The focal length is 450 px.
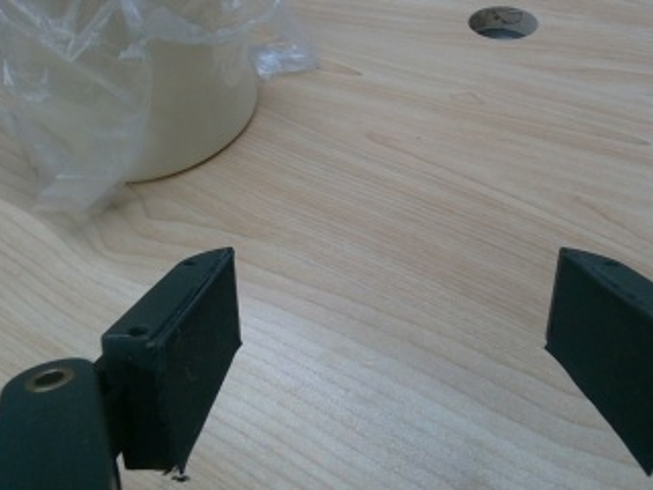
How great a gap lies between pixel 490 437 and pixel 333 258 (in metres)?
0.099

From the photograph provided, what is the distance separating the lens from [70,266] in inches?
8.78

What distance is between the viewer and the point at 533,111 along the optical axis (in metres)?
0.252

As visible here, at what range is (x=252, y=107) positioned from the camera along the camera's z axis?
0.890ft

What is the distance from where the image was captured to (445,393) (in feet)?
0.535

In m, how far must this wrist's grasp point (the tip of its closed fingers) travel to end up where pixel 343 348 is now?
0.077

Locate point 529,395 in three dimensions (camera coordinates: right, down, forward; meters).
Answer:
(0.075, 0.055, 0.158)

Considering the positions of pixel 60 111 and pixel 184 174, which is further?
pixel 184 174

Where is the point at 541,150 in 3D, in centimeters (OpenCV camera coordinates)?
(11.7, -5.2, 23.2)

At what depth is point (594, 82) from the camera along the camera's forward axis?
26.1cm

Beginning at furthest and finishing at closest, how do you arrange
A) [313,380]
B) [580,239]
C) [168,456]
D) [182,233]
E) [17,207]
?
[17,207], [182,233], [580,239], [313,380], [168,456]

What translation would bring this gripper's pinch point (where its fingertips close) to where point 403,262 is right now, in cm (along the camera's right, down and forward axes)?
(1.9, 0.1, 8.8)

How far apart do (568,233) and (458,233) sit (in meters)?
0.050

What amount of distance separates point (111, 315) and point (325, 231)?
103 mm

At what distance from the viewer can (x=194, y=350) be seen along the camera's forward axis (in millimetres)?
79

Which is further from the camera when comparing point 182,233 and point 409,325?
point 182,233

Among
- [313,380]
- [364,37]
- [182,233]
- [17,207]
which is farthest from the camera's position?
[364,37]

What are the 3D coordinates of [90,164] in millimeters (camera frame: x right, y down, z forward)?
(-111, -38, 216)

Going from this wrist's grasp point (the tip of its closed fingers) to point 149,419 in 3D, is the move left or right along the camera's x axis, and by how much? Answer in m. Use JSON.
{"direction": "left", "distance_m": 0.044}

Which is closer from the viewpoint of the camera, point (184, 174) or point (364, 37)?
point (184, 174)

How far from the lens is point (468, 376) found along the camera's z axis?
0.165 meters

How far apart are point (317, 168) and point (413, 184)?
53 mm

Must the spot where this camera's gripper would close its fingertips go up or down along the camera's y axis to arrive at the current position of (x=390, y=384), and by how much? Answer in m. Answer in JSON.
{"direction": "down", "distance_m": 0.047}

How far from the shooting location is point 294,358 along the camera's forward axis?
0.588ft

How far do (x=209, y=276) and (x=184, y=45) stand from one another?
0.150m

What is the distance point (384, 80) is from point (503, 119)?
82mm

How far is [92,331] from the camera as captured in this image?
199mm
